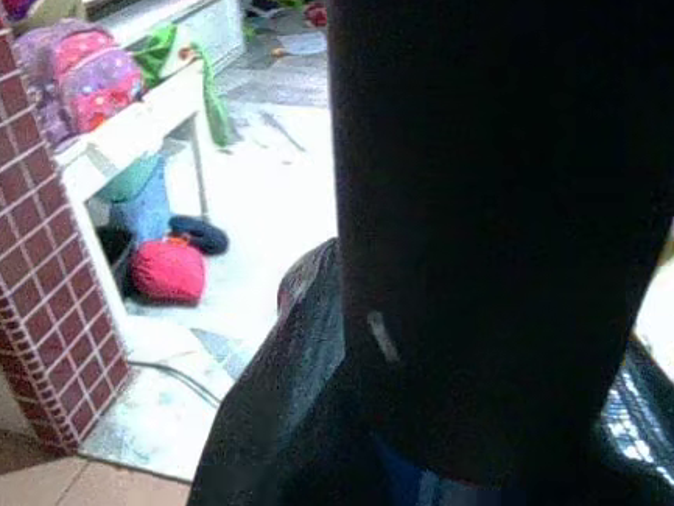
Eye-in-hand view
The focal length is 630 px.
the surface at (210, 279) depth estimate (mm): 1350
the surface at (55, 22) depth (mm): 1117
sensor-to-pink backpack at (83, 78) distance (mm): 1022
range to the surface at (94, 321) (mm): 1031
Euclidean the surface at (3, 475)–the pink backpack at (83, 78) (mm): 628
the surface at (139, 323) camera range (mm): 1257
